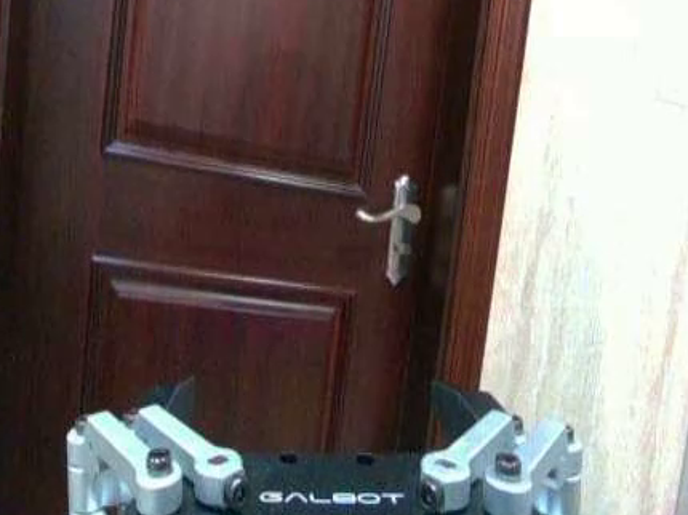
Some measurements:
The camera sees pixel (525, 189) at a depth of 91.4 cm.
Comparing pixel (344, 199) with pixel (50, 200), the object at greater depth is pixel (344, 199).
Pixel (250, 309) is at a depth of 88.4 cm.
